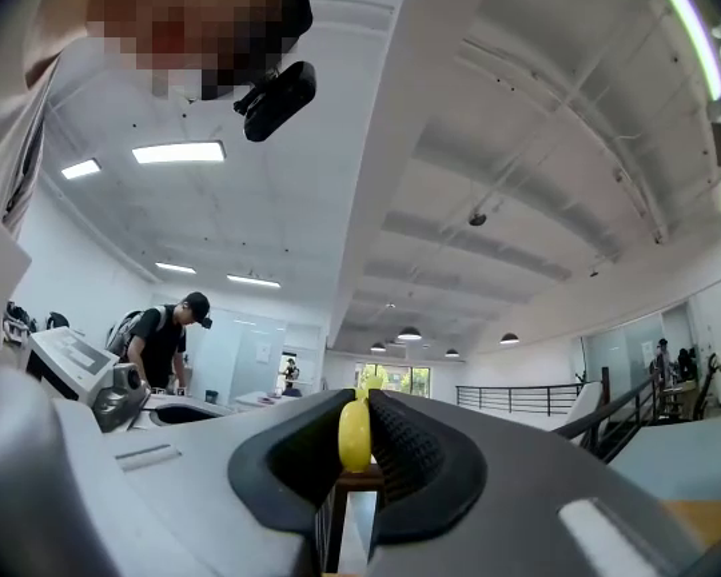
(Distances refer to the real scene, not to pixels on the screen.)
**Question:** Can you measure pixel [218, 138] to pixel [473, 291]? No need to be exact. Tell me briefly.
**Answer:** 5.8 meters or so.

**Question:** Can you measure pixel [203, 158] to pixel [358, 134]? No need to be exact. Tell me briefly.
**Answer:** 1.6 meters or so.

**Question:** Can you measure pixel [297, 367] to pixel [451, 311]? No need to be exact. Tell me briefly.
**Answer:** 4.7 meters or so.

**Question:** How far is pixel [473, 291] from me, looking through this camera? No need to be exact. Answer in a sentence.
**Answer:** I'd say 4.7 meters.

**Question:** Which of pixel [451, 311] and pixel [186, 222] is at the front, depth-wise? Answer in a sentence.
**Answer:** That would be pixel [186, 222].

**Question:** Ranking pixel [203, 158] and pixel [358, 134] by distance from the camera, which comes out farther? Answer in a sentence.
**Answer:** That's pixel [358, 134].

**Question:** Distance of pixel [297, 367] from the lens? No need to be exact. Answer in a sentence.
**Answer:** It's 4.9 meters away.

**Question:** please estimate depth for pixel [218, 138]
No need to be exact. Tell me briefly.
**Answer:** 1.9 meters, roughly.

